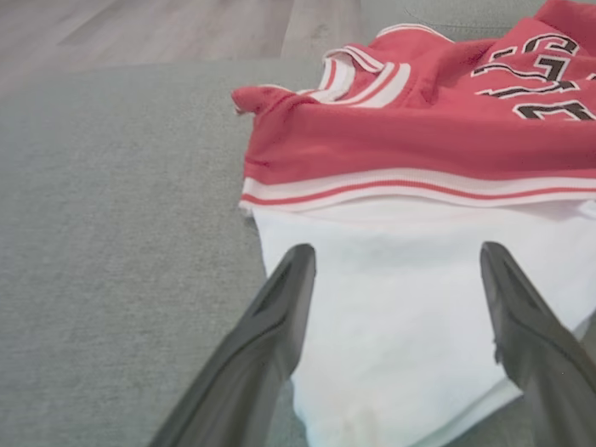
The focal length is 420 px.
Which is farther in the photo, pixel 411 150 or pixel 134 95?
pixel 134 95

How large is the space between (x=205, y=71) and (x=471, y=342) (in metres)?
0.290

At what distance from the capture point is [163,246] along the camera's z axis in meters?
0.183

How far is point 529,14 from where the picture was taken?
0.469 metres

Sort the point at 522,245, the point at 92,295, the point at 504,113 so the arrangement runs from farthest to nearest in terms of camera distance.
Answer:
the point at 504,113 > the point at 92,295 > the point at 522,245

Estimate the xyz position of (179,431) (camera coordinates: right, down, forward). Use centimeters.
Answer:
(-1.7, 3.1, 6.7)

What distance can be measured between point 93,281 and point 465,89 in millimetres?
214

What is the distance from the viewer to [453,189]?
0.561 ft

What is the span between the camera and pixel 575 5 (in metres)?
0.258

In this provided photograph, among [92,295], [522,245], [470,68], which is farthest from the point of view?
[470,68]

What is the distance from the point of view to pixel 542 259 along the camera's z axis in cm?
13.6

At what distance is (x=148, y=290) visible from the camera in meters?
0.168

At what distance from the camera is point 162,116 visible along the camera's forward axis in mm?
275

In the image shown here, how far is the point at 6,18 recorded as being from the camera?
1735mm

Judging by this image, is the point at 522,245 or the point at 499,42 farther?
the point at 499,42

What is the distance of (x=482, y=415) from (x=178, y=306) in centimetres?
10.8

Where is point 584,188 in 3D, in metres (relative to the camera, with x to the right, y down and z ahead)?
(0.115, -0.014, 0.148)

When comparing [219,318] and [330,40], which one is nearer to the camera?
[219,318]

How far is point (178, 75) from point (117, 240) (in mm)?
188

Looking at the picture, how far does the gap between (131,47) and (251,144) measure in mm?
1408

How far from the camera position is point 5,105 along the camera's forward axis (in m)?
0.341

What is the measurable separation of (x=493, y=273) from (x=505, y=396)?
4.9cm

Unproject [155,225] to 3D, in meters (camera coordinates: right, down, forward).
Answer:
(-0.059, 0.001, 0.194)
